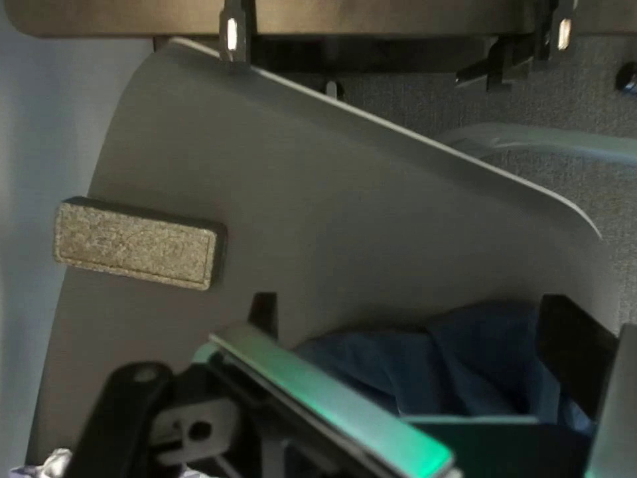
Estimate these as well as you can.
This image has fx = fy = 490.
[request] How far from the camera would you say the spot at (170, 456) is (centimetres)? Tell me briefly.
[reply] 10.5 cm or so.
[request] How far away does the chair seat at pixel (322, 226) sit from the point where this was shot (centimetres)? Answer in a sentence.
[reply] The depth is 40.0 cm.
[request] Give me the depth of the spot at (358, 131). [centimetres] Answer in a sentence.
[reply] That's 39.0 cm.
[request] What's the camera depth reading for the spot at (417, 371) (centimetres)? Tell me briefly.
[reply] 36.8 cm or so.
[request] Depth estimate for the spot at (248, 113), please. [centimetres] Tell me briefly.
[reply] Somewhere near 39.6 cm.
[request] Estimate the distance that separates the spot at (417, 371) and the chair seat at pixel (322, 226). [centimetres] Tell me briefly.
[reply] Around 13.5 cm.
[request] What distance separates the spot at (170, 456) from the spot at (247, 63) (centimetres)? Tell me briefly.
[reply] Just about 33.8 cm.
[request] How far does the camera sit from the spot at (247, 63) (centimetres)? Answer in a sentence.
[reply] The depth is 38.6 cm.
